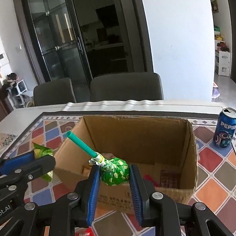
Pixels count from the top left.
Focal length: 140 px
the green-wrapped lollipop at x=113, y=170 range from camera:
0.11 metres
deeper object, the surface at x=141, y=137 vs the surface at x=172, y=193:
the surface at x=141, y=137
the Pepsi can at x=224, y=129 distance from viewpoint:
0.31 metres
